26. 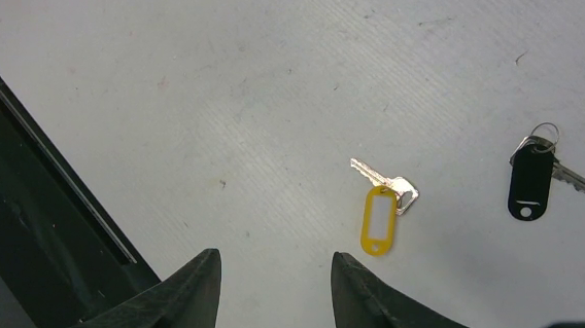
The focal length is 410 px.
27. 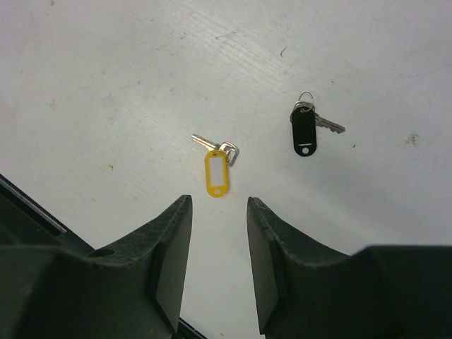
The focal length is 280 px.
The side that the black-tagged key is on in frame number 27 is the right.
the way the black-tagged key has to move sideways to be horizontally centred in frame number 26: left.
